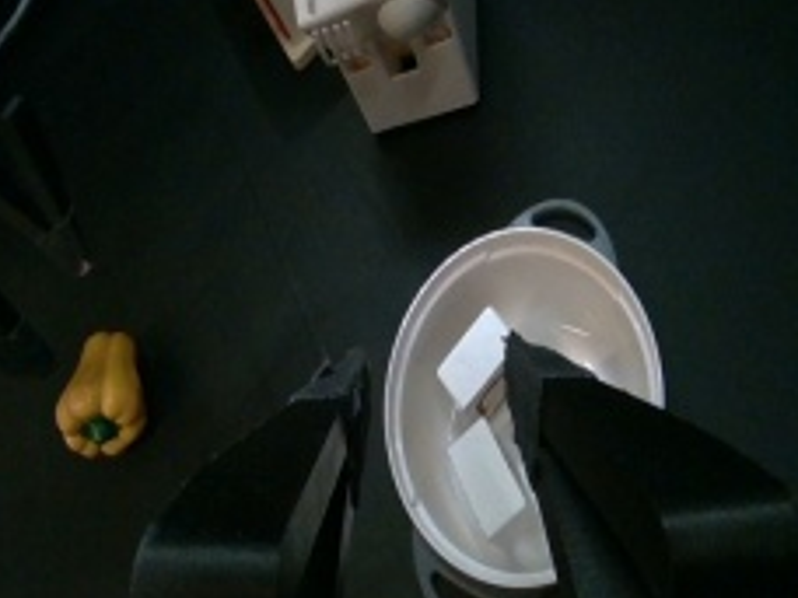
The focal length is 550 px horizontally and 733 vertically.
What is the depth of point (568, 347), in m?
0.26
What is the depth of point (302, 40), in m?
0.41
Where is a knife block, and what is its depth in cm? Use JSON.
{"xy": [400, 40], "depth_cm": 28.3}
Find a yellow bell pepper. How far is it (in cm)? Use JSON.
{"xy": [103, 403], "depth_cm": 34.1}
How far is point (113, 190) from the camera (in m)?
0.45
